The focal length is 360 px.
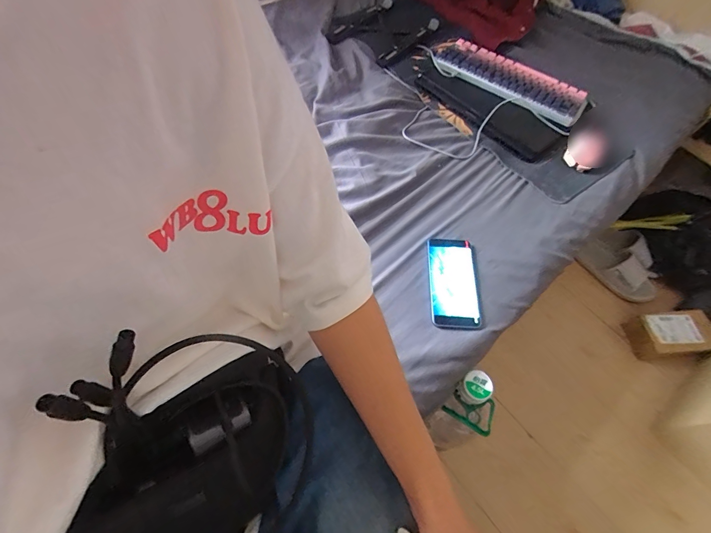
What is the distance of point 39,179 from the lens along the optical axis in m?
0.150

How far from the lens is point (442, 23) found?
39.70 inches

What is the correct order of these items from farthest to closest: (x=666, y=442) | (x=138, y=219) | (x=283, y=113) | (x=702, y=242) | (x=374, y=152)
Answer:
(x=702, y=242), (x=666, y=442), (x=374, y=152), (x=283, y=113), (x=138, y=219)

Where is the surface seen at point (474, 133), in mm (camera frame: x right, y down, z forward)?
(272, -303, 813)

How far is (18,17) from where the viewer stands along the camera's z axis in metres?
0.128

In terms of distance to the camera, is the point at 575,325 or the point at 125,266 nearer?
the point at 125,266

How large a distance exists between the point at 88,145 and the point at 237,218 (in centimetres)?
10.0

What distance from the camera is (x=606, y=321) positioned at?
3.277 ft

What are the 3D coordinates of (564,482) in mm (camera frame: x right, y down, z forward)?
(468, 485, 798)

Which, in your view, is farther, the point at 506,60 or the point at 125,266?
the point at 506,60

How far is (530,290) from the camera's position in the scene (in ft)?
2.041

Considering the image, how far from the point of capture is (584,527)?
75.0cm

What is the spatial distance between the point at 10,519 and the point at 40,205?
18.5cm

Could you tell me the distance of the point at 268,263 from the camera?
29.2 cm

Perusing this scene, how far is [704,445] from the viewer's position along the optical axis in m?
0.775

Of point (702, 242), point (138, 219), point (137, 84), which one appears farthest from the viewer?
point (702, 242)

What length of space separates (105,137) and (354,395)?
0.282 m

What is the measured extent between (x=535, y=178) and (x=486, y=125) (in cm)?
18.0

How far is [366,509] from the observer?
1.066 feet

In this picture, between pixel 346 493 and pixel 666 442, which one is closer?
pixel 346 493

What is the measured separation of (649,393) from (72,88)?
1207 mm

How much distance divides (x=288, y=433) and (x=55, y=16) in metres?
0.321

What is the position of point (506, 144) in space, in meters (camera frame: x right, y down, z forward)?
(0.336, -0.271, 0.794)
